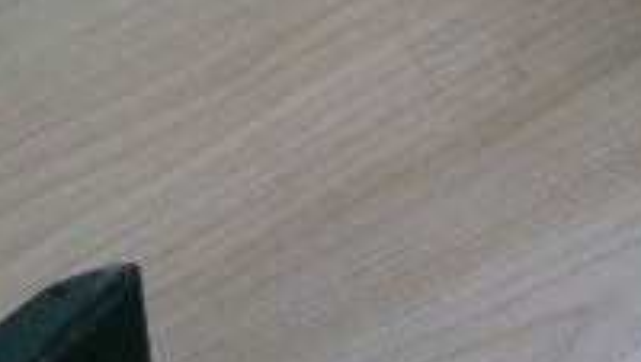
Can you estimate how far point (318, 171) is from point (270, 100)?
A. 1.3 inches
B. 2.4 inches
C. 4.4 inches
A.
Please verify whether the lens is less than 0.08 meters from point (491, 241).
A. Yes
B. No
B.
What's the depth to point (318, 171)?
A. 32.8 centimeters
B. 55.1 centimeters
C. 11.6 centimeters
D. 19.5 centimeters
D.
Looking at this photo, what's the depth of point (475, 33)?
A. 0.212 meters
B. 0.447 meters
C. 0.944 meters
A.
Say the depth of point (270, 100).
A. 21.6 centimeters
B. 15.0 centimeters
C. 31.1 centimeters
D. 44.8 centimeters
A.
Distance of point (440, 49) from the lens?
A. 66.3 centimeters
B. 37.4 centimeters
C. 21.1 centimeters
C.
